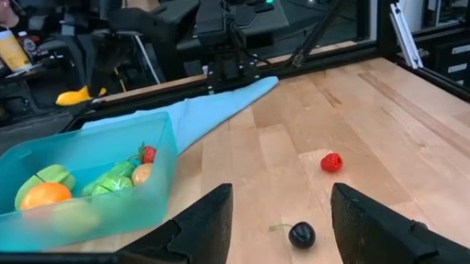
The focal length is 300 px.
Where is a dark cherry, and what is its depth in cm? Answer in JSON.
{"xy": [302, 233], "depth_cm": 27.9}
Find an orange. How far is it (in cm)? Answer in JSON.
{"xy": [49, 192], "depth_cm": 36.6}
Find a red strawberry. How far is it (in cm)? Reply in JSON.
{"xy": [332, 161], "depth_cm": 36.5}
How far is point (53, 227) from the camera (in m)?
0.330
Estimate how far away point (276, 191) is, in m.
0.362
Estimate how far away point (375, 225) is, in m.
0.074
